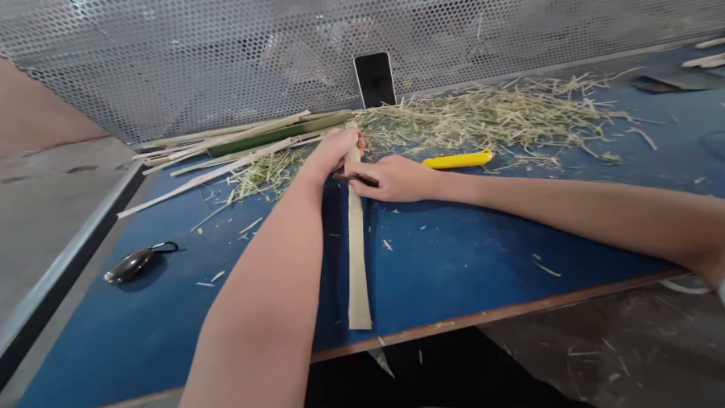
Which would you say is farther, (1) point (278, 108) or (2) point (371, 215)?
(1) point (278, 108)

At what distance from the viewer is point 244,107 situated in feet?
1.81

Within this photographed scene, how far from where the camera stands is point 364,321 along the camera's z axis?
0.28 metres

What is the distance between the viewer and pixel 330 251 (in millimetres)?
343

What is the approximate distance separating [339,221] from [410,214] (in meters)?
0.10

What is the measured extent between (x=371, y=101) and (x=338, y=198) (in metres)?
0.35

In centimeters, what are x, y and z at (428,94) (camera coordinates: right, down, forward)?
(17.4, -38.0, 61.0)

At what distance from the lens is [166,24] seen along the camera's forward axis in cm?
35.8

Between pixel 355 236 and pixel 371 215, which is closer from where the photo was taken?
pixel 355 236

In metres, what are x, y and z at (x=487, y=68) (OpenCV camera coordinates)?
(0.341, -0.487, 0.624)

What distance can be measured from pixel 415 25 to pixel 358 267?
62.7 centimetres

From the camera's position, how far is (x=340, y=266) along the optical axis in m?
0.32

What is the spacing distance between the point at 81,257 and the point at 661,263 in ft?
2.66

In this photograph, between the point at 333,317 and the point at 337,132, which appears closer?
the point at 333,317

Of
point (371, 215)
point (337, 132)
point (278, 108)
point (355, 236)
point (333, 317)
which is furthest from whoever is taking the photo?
point (278, 108)

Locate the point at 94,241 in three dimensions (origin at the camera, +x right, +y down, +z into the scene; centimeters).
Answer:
(-48.8, 8.9, 44.8)

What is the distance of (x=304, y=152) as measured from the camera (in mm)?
495

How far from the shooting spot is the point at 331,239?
355 mm

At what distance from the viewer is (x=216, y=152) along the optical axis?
51.7 centimetres

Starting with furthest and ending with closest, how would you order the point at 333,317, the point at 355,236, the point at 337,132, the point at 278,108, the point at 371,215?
the point at 278,108 → the point at 337,132 → the point at 371,215 → the point at 355,236 → the point at 333,317

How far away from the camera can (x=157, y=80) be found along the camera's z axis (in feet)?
1.47

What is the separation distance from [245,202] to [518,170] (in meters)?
0.46

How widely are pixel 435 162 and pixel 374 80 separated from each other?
1.039 ft
